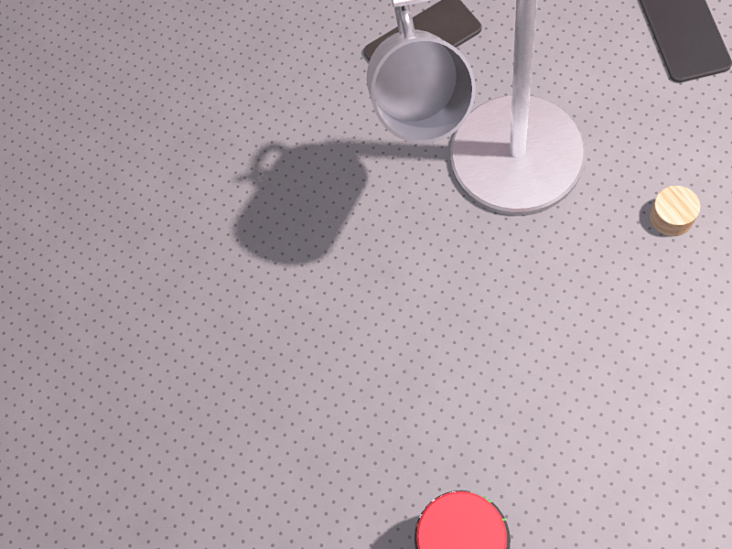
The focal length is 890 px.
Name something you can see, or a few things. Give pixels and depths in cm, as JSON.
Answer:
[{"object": "mug", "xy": [419, 83], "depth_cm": 86.2}, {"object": "cylinder", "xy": [674, 210], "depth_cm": 96.2}]

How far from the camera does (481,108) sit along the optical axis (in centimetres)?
105.9

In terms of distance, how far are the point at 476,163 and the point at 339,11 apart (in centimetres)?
29.5

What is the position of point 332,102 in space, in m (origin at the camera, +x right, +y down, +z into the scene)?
(-0.042, -0.215, 1.105)

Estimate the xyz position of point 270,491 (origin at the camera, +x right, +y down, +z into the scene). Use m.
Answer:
(-0.101, 0.230, 0.939)

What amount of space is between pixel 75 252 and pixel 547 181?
1.863 ft

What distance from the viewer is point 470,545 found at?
31.19 inches

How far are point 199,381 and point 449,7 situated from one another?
0.559 meters

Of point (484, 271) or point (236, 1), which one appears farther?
point (236, 1)

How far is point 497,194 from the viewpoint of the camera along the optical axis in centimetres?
101.5

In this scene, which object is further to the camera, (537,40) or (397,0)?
(537,40)

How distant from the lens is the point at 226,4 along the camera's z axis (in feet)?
3.880

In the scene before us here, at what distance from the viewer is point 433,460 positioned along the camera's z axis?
0.929 m

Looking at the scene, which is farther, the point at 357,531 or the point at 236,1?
the point at 236,1

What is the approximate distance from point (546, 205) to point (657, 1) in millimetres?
311

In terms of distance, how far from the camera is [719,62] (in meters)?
1.047

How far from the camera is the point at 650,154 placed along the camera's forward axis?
1.025 metres

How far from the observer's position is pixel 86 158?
44.15 inches
